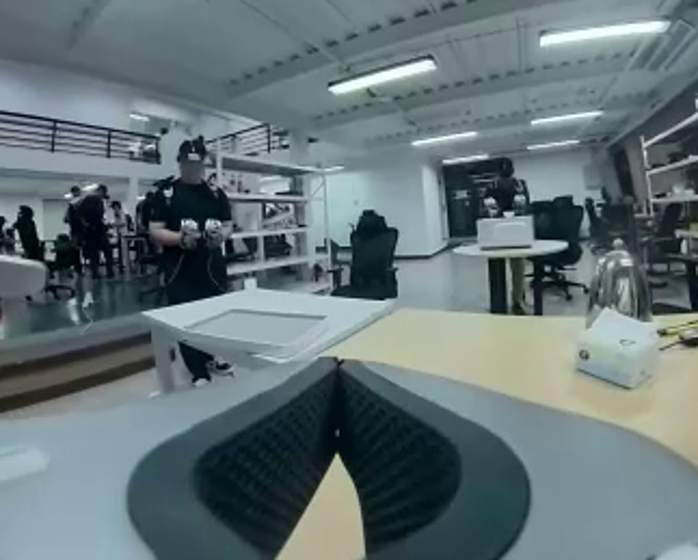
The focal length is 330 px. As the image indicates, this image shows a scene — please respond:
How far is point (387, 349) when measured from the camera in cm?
84.5

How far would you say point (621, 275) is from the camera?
0.611 metres

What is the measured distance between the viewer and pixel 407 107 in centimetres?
426.7

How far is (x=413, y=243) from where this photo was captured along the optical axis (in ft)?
19.581

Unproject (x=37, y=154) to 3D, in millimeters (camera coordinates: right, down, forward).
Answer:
(-7163, -2434, 5330)

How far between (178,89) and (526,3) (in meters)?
3.588

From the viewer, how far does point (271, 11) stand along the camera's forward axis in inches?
81.28

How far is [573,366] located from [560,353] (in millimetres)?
70

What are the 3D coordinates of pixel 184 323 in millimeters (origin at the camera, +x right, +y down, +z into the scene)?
(-551, 163, 1058)

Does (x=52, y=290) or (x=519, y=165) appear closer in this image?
(x=52, y=290)

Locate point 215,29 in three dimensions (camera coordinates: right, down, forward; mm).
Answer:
(-1215, -2167, 2204)

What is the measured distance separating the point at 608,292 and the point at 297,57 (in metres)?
3.467

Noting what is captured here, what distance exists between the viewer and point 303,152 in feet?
16.095

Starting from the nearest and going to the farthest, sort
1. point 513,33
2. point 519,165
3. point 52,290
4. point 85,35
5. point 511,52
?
1. point 85,35
2. point 513,33
3. point 511,52
4. point 52,290
5. point 519,165

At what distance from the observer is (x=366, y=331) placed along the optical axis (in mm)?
987

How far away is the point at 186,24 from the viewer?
206.4 cm

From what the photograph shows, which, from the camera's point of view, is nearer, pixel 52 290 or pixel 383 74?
pixel 383 74

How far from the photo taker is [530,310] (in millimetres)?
3233

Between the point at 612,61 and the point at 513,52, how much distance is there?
1516 millimetres

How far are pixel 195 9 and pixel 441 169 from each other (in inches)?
202.95

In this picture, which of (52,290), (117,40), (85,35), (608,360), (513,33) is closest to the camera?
(608,360)

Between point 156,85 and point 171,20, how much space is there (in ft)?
3.119

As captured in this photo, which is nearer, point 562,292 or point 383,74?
point 383,74
